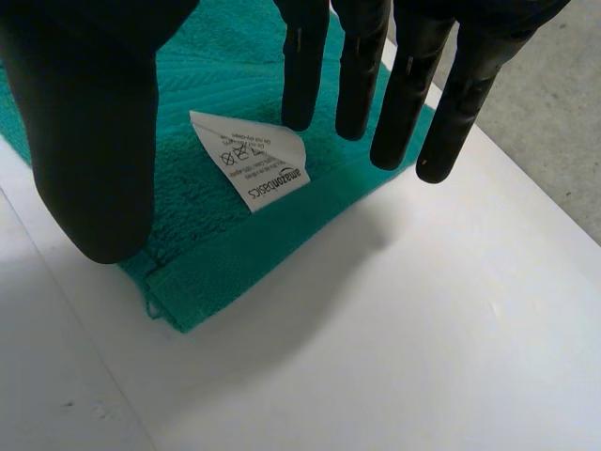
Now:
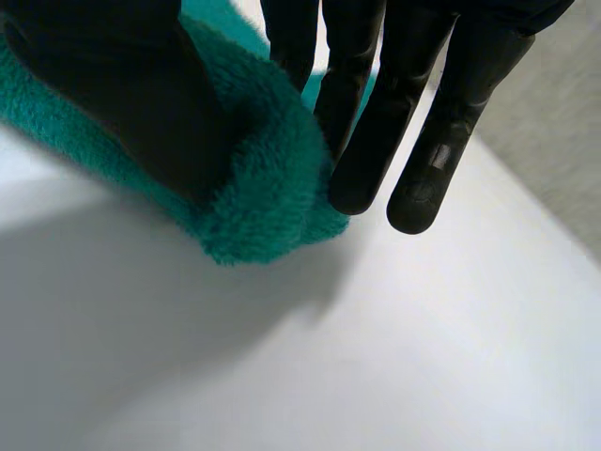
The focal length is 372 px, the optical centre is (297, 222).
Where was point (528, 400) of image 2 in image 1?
out of view
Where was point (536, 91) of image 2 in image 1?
[551, 75]
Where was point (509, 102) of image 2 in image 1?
[519, 90]
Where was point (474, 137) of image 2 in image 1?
[479, 131]
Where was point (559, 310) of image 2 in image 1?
[565, 334]
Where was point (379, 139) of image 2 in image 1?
moved
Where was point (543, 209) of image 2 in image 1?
[562, 213]
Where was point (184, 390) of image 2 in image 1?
out of view
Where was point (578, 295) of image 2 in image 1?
[600, 316]
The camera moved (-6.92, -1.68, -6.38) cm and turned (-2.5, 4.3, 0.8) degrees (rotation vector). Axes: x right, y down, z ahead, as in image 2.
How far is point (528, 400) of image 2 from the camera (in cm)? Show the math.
Match in image 1: out of view, so can't triangulate
Depth: about 21.0 cm
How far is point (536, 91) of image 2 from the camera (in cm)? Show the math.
Match in image 1: (551, 75)
Lens distortion: small
With the camera's turn undone = (551, 75) rotated by (2.5, -4.3, -0.8) degrees = (514, 60)
Shift in y = 60 - 91 = -31 px
Pixels from centre = 60 - 222 = -162 px
Depth = (focal length * move down - pixels from centre * move ahead) / shift = (372 * (-1.68) - (-162) * (-6.38)) / (-31) = (-624.96 - 1033.56) / (-31) = -1658.52 / (-31) = 53.5 cm
